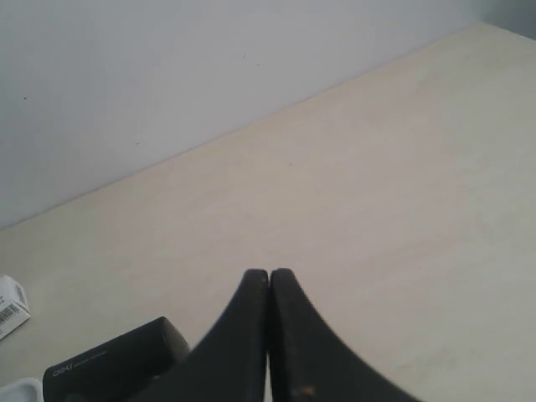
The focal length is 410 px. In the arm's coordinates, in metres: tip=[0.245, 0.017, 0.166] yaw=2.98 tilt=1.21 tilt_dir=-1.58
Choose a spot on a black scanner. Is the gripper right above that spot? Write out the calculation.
Black scanner: pixel (118, 365)
Spot straight below the gripper: below the picture
Error right in the picture ≈ -0.167 m
Error up in the picture ≈ 0.066 m
Picture right, in the arm's axes = (cos(yaw), sin(yaw)) = (cos(2.98), sin(2.98)) = (-0.987, 0.161)
Picture up, in the arm's axes = (-sin(yaw), cos(yaw)) = (-0.161, -0.987)
Move = error right · picture right + error up · picture up = -0.167 · (-0.987, 0.161) + 0.066 · (-0.161, -0.987) = (0.154, -0.092) m
Goal = tip + move = (0.245, 0.017) + (0.154, -0.092) = (0.399, -0.075) m
Length of the move = √(0.154² + (-0.092)²) = 0.179 m
Lined up (within 0.02 m)? 0.179 ≥ 0.02, so no
